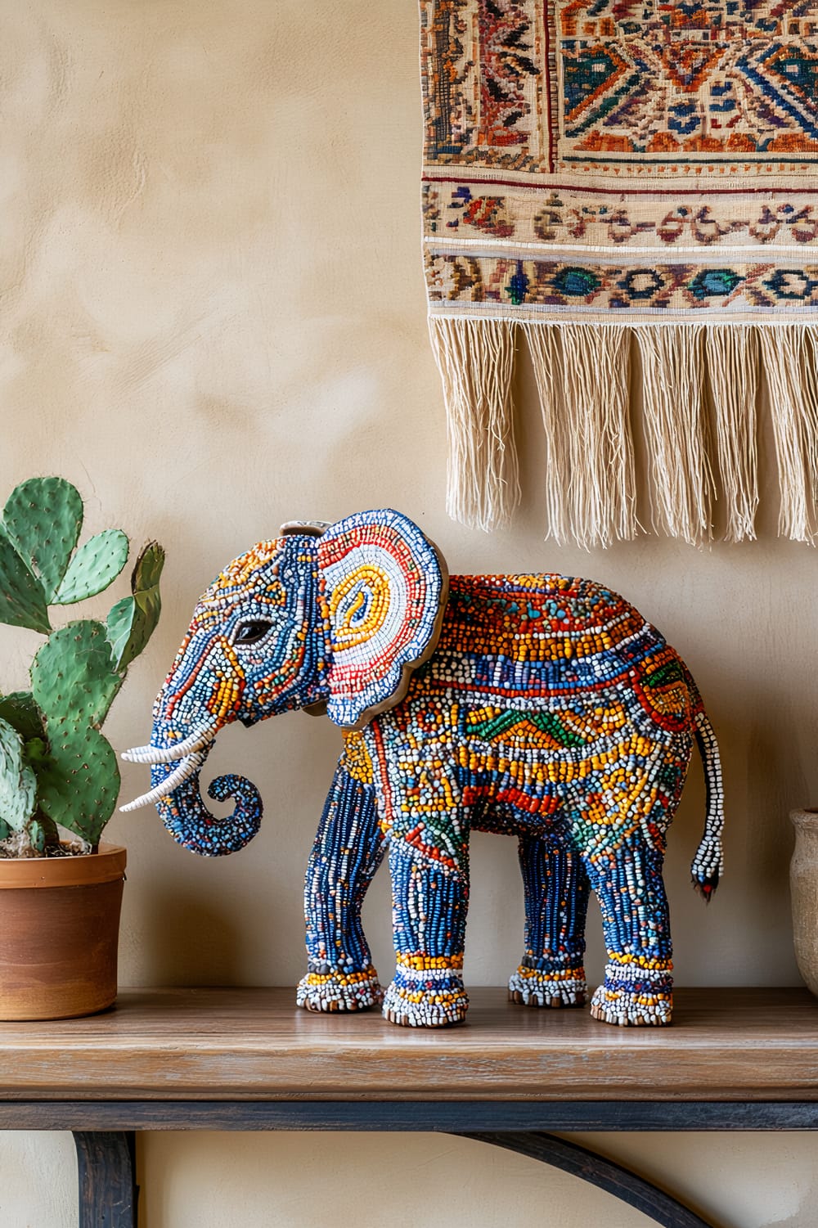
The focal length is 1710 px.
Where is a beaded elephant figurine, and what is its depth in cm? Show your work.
Pixel: (447, 760)
Opposite edges: (201, 603), (707, 897)
Span in the image = √((707 − 201)² + (897 − 603)²) = 585 px
Physical span ≈ 34.0 cm
Distance from the camera = focal length × physical span ÷ span in the image = 1710 × 34.0 ÷ 585 = 99.4 cm
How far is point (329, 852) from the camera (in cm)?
104.9
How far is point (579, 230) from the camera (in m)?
1.14
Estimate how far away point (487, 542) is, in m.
1.16
